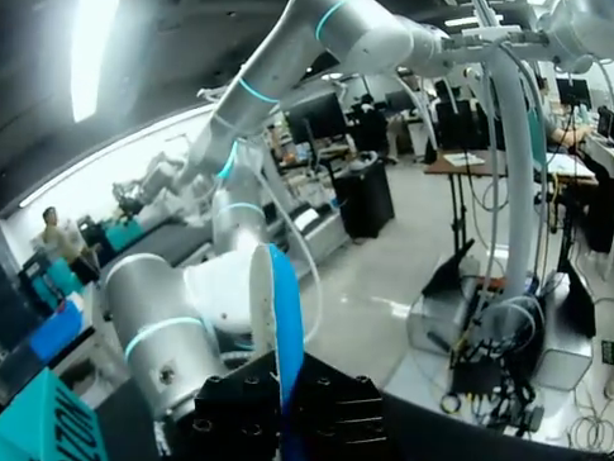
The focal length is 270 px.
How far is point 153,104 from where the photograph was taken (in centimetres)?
454.1

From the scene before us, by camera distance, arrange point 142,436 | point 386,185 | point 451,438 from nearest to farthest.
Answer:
point 451,438, point 142,436, point 386,185

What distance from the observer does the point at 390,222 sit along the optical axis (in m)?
2.406

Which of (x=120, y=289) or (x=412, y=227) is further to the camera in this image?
(x=412, y=227)

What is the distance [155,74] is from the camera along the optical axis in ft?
11.806

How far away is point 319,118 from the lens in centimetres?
206.4

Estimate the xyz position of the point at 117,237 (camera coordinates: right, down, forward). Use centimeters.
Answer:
(-184.1, 1.9, 213.8)

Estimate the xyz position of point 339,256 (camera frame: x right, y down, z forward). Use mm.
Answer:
(265, 206, 2135)

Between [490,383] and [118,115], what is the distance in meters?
6.366

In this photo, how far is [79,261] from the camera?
3.912 meters

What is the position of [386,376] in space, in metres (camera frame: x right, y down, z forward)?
(0.366, 0.633, 1.020)

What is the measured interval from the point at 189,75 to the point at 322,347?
5483mm

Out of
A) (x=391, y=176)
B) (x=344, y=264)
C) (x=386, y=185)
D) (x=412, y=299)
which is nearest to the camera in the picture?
(x=412, y=299)

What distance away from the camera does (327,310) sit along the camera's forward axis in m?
1.581

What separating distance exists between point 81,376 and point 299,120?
2.513 metres

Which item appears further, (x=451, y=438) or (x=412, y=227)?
(x=412, y=227)

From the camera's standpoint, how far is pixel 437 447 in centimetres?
19.0

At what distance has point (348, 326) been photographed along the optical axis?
140.2cm

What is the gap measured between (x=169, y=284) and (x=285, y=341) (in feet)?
0.680

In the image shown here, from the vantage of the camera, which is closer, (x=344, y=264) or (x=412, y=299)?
(x=412, y=299)

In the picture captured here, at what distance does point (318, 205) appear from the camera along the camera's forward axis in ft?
7.555

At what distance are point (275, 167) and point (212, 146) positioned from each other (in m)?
1.658

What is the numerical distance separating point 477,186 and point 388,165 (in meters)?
2.008
